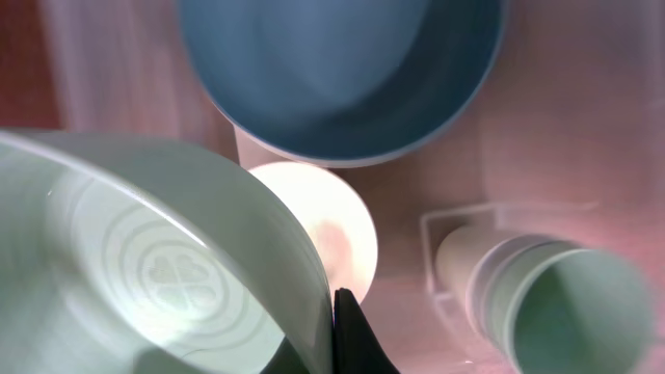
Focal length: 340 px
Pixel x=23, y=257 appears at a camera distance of 105 mm.
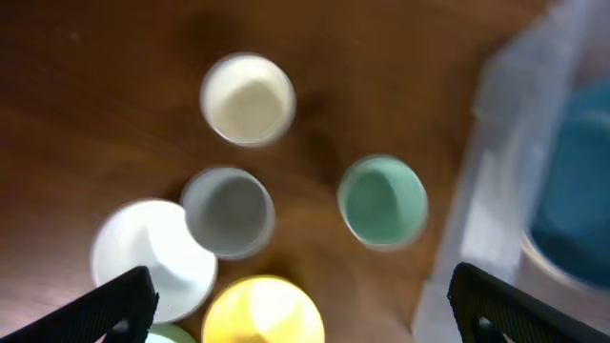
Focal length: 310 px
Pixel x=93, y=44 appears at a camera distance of 348 mm.
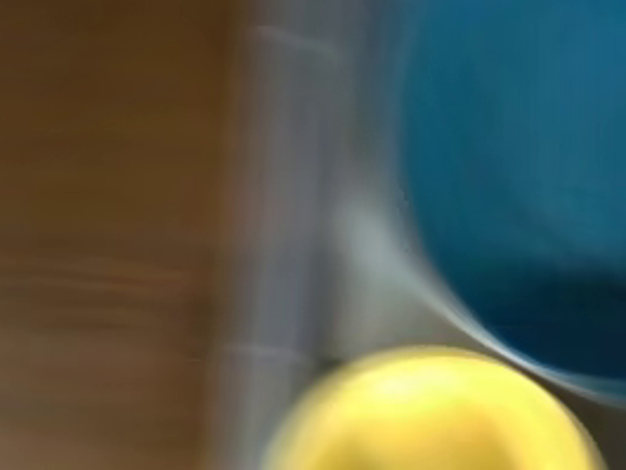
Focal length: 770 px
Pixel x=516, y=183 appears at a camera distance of 326 mm.
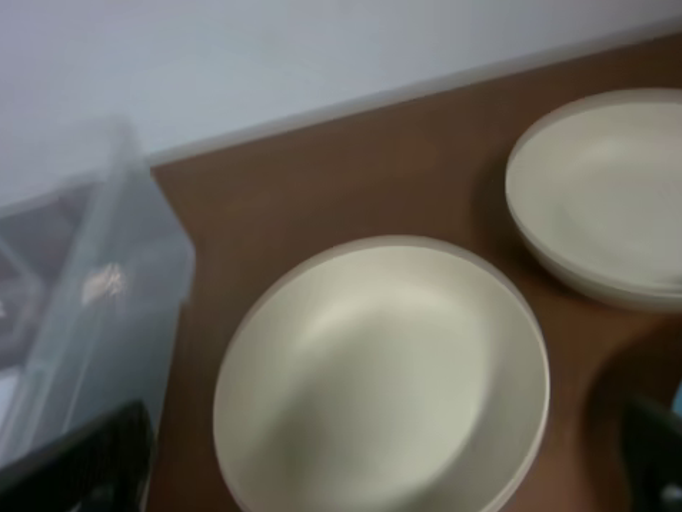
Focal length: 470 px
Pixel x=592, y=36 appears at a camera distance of 526 mm.
